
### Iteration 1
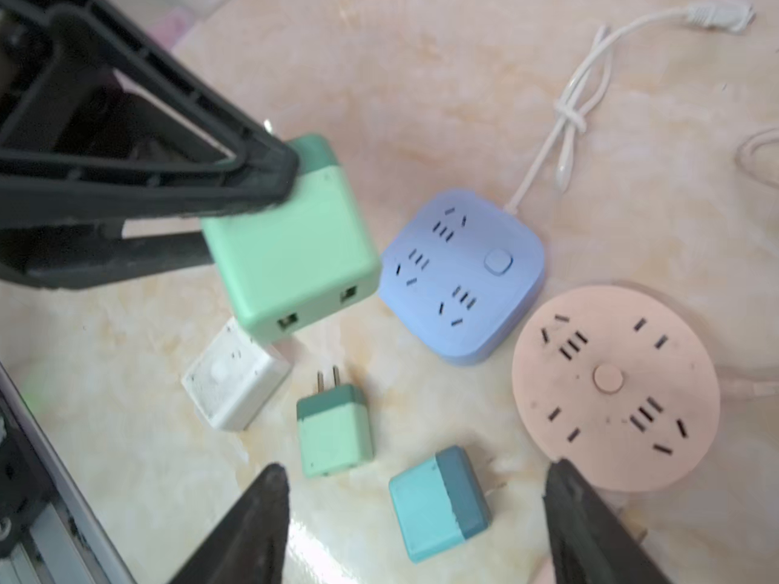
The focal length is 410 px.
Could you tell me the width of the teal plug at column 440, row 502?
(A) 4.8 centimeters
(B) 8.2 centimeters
(A) 4.8 centimeters

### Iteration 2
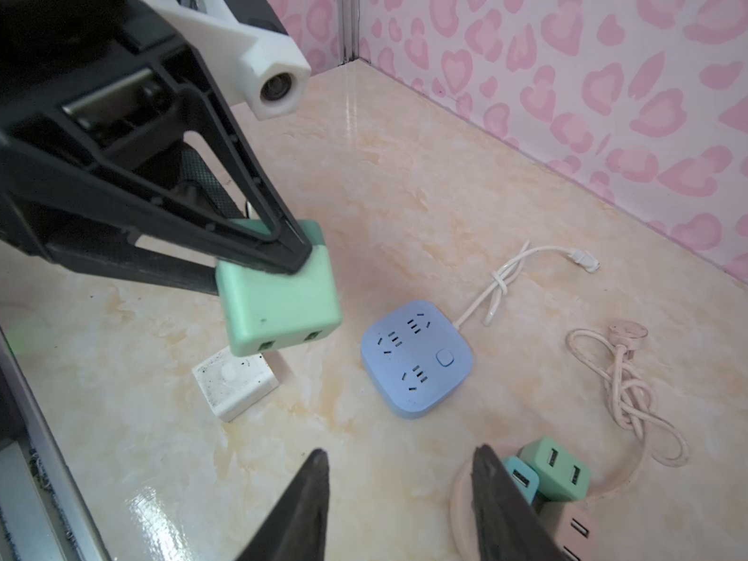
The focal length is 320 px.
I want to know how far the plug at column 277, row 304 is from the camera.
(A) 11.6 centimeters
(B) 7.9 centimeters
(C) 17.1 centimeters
(A) 11.6 centimeters
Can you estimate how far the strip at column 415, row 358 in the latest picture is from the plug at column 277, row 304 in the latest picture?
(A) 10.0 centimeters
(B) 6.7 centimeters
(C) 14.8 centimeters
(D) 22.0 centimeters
(D) 22.0 centimeters
